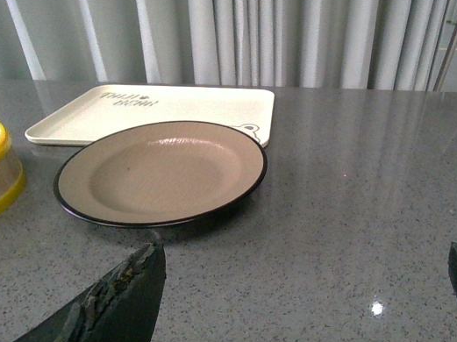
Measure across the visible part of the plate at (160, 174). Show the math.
Actual size ≈ 21.8 cm
Opposite edges: (54, 184), (266, 164)
Size in pixels = √((266 - 54)² + (184 - 164)²) = 213 px
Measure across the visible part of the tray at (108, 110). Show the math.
Actual size ≈ 38.4 cm
Opposite edges: (51, 114), (271, 115)
Size in pixels = √((271 - 51)² + (115 - 114)²) = 220 px
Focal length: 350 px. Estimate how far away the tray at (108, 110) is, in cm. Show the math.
Depth = focal length × actual size / size in pixels = 350 × 38.4 / 220 = 61.1 cm
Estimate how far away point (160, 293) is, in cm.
9.6
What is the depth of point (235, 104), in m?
0.688
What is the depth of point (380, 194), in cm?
43.1
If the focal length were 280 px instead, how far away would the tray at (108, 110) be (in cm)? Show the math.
Depth = focal length × actual size / size in pixels = 280 × 38.4 / 220 = 48.9 cm
